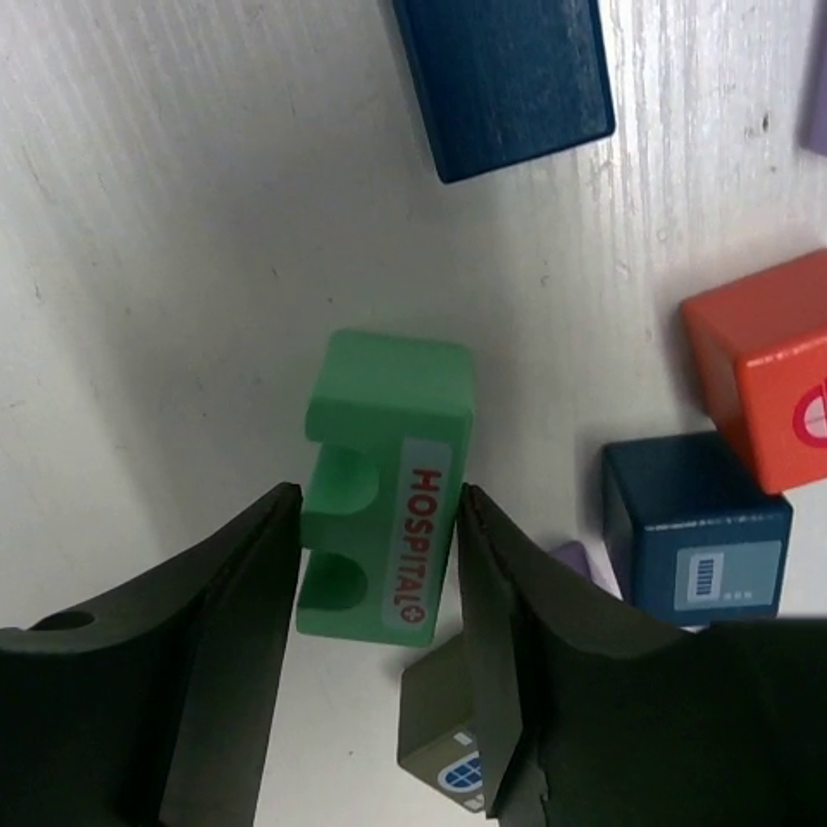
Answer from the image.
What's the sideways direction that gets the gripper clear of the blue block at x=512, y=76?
left

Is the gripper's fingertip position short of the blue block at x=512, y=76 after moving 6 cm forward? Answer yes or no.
no

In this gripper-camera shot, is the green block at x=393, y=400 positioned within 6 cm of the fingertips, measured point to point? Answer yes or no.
yes

